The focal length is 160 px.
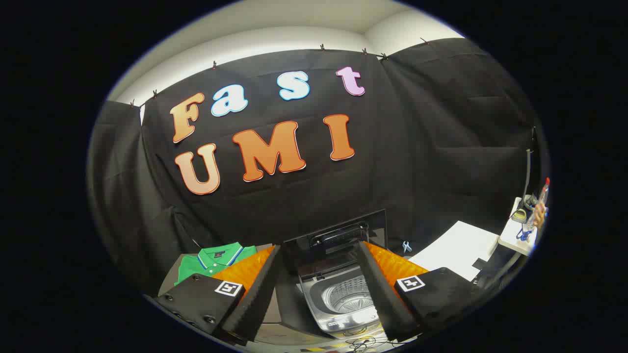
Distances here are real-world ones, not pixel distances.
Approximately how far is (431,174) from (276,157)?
3.598ft

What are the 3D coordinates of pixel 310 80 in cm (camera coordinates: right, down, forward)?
(-5.0, -74.9, 83.2)

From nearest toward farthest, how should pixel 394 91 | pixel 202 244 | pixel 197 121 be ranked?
1. pixel 197 121
2. pixel 202 244
3. pixel 394 91

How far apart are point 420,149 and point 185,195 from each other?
1696 mm

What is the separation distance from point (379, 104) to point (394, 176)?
63.1 cm

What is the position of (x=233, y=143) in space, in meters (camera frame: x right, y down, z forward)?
(-0.483, -0.238, 0.781)

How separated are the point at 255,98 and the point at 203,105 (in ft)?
1.171

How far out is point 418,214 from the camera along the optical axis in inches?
45.13

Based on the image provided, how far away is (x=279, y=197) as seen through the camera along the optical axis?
0.916m

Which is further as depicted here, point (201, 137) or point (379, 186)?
point (379, 186)

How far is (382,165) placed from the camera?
1067 millimetres

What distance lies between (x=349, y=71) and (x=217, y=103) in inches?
37.42

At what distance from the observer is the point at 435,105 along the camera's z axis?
29.23 inches

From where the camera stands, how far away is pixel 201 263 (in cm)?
34.2

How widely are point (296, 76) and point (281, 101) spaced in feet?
0.804

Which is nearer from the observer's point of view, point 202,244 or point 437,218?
point 202,244

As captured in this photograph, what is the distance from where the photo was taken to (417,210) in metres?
1.147

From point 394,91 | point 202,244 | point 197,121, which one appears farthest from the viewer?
point 394,91

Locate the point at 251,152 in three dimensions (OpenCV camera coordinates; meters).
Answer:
(-0.374, -0.179, 0.821)

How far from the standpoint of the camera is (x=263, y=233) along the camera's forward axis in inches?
36.34

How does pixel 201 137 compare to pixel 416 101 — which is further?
pixel 416 101

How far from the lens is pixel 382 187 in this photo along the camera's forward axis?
109.9cm

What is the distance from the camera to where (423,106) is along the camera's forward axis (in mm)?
828
